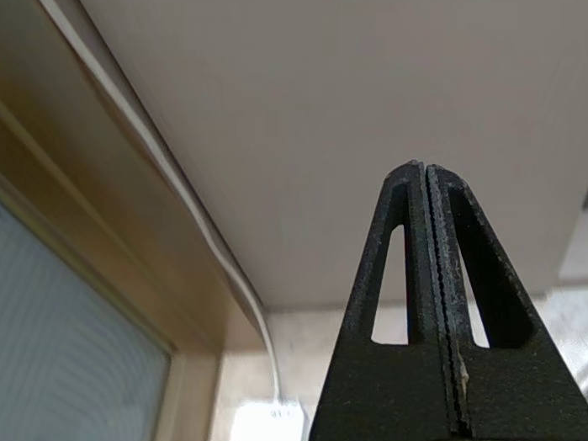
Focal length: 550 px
What is the distance between the camera and the point at (x=76, y=438)?
a. 324 millimeters b. 116 millimeters c. 194 millimeters d. 541 millimeters
Answer: d. 541 millimeters
What is the distance between the camera and the point at (x=66, y=239)?
a. 1132 millimeters b. 2438 millimeters c. 526 millimeters d. 244 millimeters
Answer: c. 526 millimeters
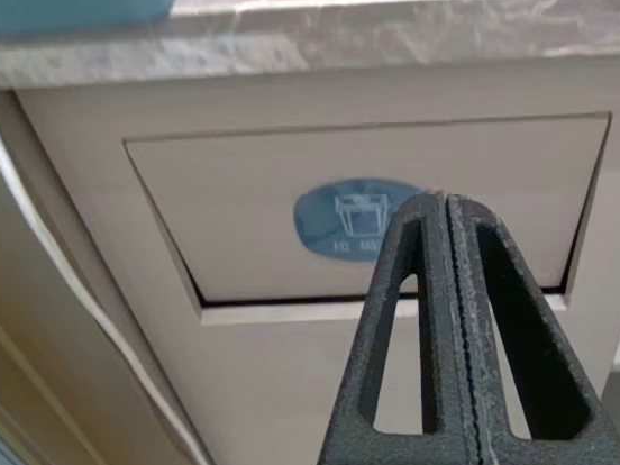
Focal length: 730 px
What is the distance between the camera and the point at (x=494, y=139)?
a. 262 millimeters b. 440 millimeters c. 1239 millimeters d. 738 millimeters
Answer: b. 440 millimeters
What is the distance between the camera and the point at (x=52, y=145)?
a. 647 millimeters b. 462 millimeters
Answer: b. 462 millimeters
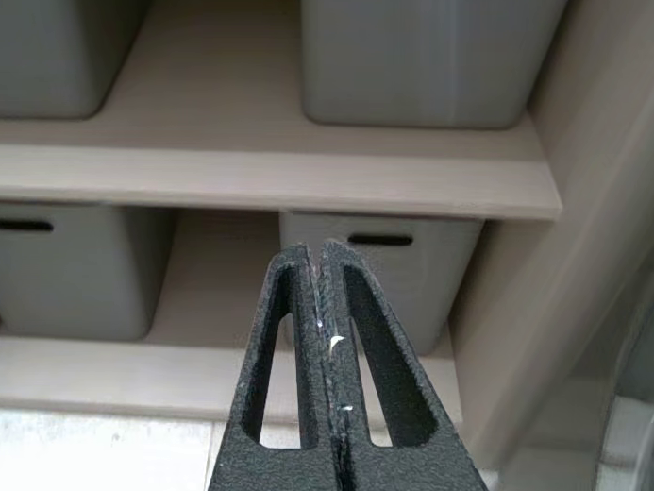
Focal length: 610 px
What is the distance between the camera and the point at (x=458, y=120)?
a. 647 millimeters b. 2594 millimeters c. 1296 millimeters d. 323 millimeters
Answer: a. 647 millimeters
What is the distance between the camera and the point at (x=517, y=437)?
a. 798 millimeters b. 471 millimeters c. 278 millimeters d. 164 millimeters
Answer: a. 798 millimeters
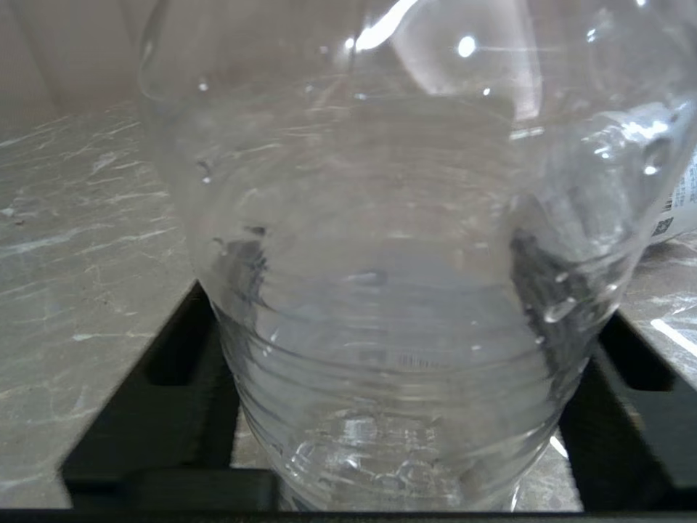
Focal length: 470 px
What is the distance between the camera and the point at (x=131, y=43)?
a. 388 millimeters b. 708 millimeters c. 1292 millimeters
Answer: a. 388 millimeters
What is the distance between the camera and the point at (x=35, y=386)?
a. 365 millimeters b. 88 millimeters c. 179 millimeters
Answer: c. 179 millimeters
